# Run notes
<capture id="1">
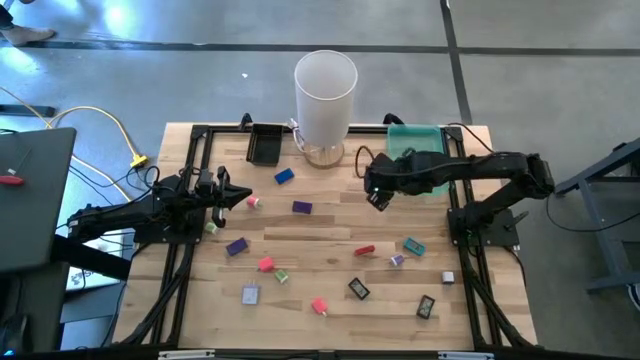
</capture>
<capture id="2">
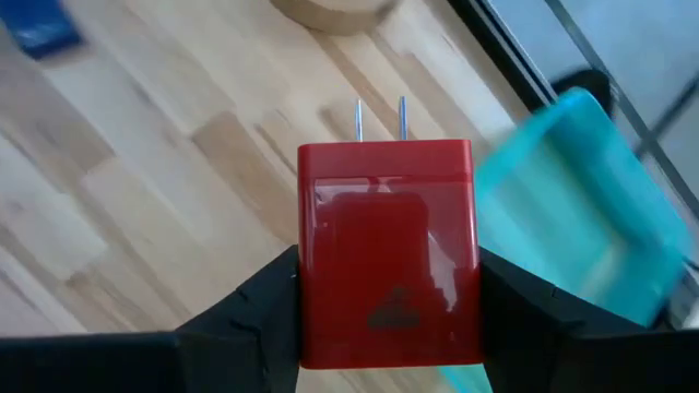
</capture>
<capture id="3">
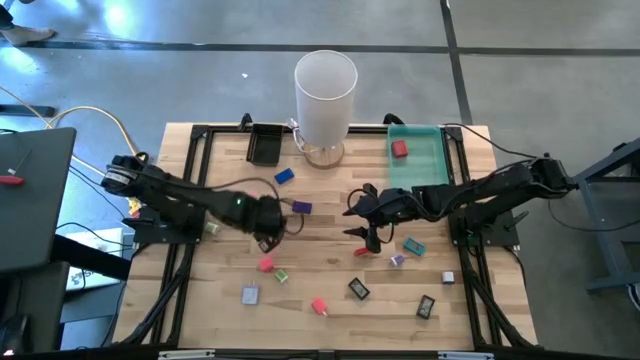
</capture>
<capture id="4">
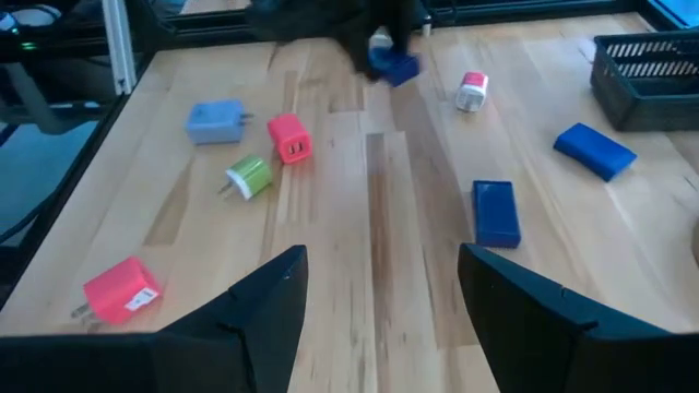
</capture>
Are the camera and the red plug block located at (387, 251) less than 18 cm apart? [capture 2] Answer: yes
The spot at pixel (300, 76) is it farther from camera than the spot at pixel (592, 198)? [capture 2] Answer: no
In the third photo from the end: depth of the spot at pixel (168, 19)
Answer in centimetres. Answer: 26.8
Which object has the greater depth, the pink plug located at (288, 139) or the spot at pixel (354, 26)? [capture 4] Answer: pink plug located at (288, 139)
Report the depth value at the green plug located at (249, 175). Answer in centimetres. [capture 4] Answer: 33.7
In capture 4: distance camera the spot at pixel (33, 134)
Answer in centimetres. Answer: 180.1
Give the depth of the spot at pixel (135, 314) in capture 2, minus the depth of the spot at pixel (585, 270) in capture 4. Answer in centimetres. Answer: -4.0
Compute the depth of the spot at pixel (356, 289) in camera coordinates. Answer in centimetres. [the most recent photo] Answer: 28.6
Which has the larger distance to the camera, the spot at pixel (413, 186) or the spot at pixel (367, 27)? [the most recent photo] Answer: spot at pixel (413, 186)
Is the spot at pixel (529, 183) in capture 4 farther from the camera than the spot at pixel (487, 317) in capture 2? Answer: yes
